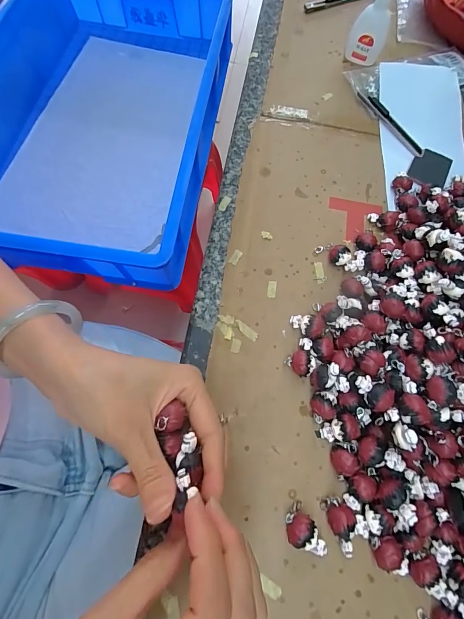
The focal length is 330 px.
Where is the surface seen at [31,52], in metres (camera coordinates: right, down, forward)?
(-0.402, -0.521, 0.621)

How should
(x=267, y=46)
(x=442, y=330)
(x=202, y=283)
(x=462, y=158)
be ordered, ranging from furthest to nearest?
(x=267, y=46), (x=462, y=158), (x=202, y=283), (x=442, y=330)

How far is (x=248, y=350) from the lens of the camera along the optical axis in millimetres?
295

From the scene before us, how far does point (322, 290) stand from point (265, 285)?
53 millimetres

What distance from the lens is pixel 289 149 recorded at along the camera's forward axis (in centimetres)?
34.2

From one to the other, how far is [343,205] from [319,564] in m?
0.30

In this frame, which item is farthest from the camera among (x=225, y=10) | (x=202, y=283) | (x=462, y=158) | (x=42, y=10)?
(x=42, y=10)

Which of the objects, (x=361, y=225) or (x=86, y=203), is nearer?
(x=361, y=225)

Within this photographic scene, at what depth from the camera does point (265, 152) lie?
1.125 feet

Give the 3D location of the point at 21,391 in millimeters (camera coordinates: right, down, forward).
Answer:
(-202, 73, 357)

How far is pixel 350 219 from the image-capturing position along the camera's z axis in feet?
1.07

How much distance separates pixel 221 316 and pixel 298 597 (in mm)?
200

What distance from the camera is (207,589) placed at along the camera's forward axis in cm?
16.7

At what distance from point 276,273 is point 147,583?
0.22 meters

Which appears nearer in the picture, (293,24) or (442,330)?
(442,330)

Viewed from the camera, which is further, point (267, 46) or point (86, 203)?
point (86, 203)

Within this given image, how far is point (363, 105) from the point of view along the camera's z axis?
36.1 cm

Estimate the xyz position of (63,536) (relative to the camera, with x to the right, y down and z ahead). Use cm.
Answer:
(-15.2, 20.1, 36.0)

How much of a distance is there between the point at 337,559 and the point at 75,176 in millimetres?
710

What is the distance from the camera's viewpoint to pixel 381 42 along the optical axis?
35.2 centimetres

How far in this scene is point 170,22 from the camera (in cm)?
70.0

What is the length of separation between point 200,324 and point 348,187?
21.2 centimetres

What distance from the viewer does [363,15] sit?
335 millimetres
